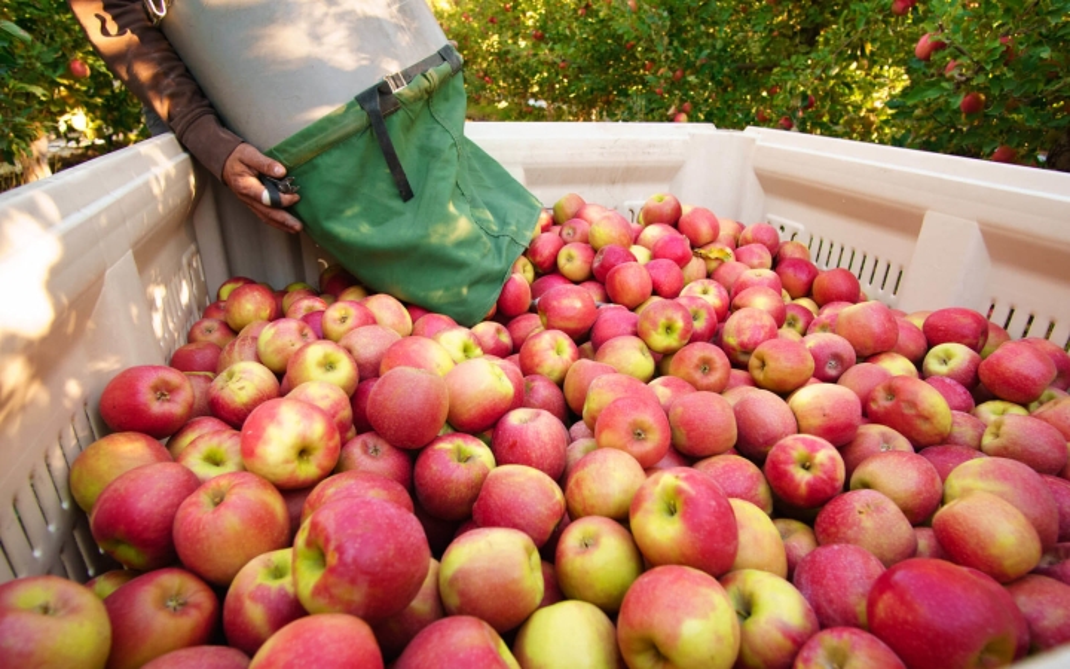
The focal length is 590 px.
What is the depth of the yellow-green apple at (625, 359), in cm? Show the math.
Edge pixels: (600, 346), (654, 373)
True span ≈ 7.7 cm
Span in pixels = sqrt((654 - 600)^2 + (373 - 346)^2) = 60 px
Distance from the camera = focal length * true span / span in pixels = 590 * 7.7 / 60 = 75.7 cm
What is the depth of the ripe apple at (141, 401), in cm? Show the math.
Edge pixels: (99, 401), (194, 401)
True span ≈ 8.6 cm
Span in pixels = 194 - 99 = 95 px
Distance from the camera = focal length * true span / span in pixels = 590 * 8.6 / 95 = 53.4 cm
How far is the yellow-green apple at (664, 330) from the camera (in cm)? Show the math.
Edge pixels: (636, 327), (693, 327)
True span ≈ 7.3 cm
Span in pixels = 693 - 636 = 57 px
Distance from the camera = focal length * true span / span in pixels = 590 * 7.3 / 57 = 75.6 cm
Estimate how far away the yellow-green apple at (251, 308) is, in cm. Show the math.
Edge pixels: (224, 308), (277, 308)
True span ≈ 7.1 cm
Span in pixels = 277 - 224 = 53 px
Distance from the camera = focal length * true span / span in pixels = 590 * 7.1 / 53 = 79.0 cm
